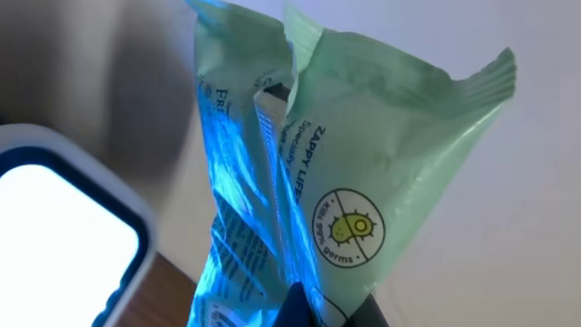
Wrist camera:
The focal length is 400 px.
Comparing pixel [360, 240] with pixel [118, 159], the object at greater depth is pixel [118, 159].
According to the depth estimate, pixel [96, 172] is 161 mm from the camera.
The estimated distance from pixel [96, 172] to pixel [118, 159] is 84 mm.
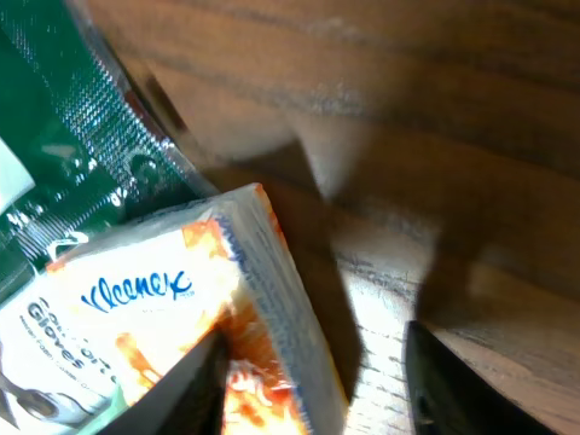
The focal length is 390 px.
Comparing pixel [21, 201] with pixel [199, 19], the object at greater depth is pixel [21, 201].
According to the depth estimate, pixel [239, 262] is 79 mm from the camera.
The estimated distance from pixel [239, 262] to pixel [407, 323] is 48 mm.
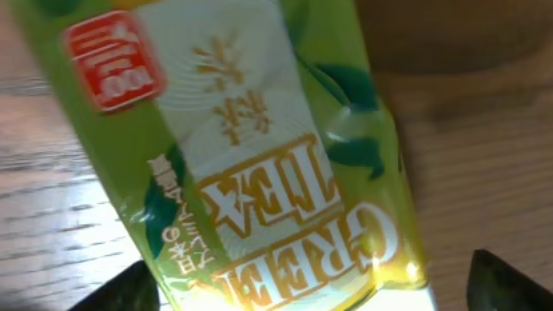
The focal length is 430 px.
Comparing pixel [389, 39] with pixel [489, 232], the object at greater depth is pixel [489, 232].
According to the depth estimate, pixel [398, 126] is 125 mm from the camera.
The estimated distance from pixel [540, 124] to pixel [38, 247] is 154 mm.
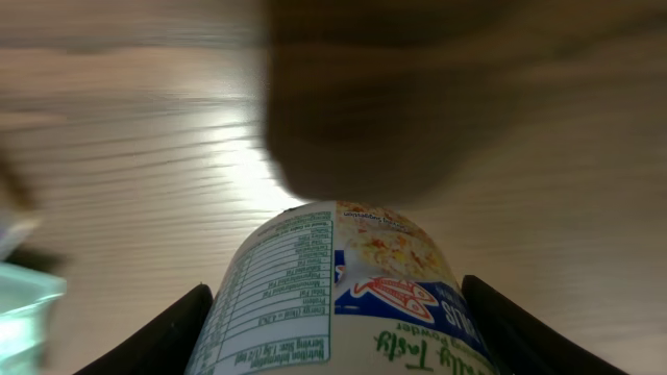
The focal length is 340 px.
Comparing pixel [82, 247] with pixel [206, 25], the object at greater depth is pixel [82, 247].
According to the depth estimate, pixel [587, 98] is 107 mm from the camera.
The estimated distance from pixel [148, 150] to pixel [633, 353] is 288 mm.
